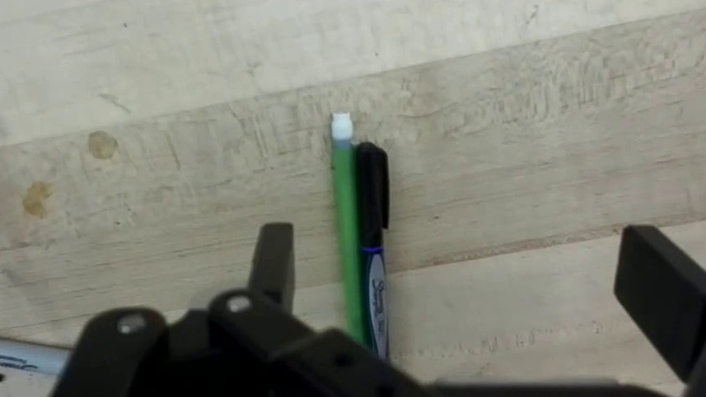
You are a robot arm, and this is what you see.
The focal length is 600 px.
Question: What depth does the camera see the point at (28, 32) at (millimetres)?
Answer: ~224 millimetres

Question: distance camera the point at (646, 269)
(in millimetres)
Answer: ~148 millimetres

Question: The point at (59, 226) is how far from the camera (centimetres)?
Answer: ~26.1 centimetres

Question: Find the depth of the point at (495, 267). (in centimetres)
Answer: ~27.3 centimetres

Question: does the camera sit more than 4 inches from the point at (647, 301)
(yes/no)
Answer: yes

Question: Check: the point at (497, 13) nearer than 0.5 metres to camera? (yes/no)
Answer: yes

